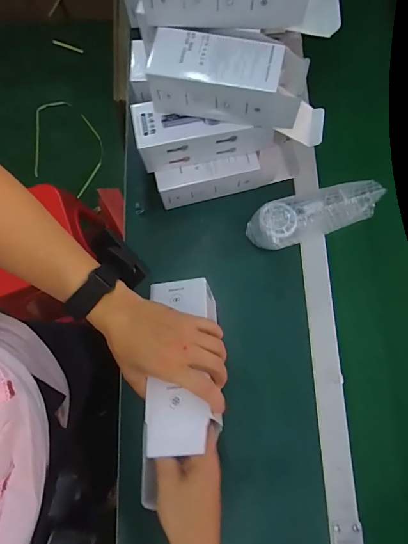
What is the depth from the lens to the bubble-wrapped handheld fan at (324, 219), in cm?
56.4
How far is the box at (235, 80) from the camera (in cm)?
47.2
